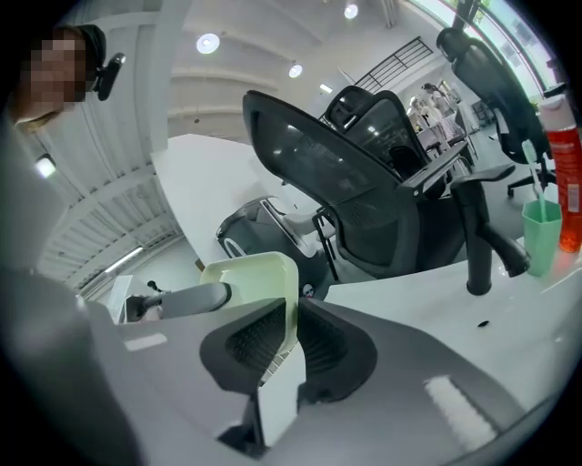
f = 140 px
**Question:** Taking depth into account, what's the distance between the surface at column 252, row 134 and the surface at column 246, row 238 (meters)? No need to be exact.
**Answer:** 0.91 metres

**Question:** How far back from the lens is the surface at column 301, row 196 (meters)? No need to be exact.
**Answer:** 2.34 metres

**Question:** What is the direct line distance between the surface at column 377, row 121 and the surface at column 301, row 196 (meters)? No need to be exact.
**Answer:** 1.86 metres

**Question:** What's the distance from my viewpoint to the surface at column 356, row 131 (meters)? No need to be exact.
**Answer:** 0.59 metres

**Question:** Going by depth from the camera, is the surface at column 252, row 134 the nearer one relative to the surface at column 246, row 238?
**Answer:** yes

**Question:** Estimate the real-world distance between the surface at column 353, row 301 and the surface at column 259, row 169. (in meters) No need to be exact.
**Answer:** 2.17 metres

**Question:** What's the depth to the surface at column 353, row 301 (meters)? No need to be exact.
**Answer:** 0.27 metres

